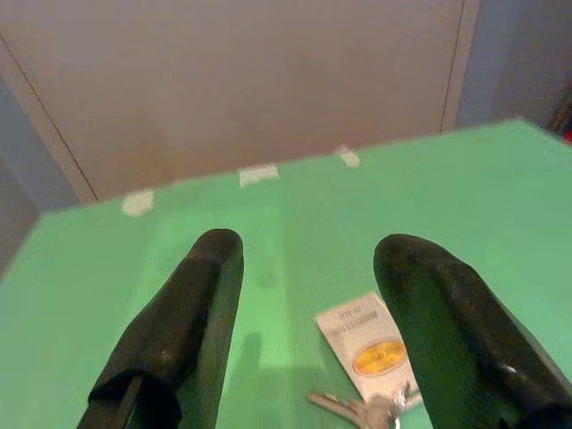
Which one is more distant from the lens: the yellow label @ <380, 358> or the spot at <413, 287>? yellow label @ <380, 358>
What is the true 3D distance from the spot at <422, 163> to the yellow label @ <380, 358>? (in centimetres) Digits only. 26.0
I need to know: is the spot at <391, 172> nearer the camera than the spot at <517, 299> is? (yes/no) No.
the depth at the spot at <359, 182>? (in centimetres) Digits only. 41.9
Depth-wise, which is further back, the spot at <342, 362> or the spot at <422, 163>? spot at <422, 163>
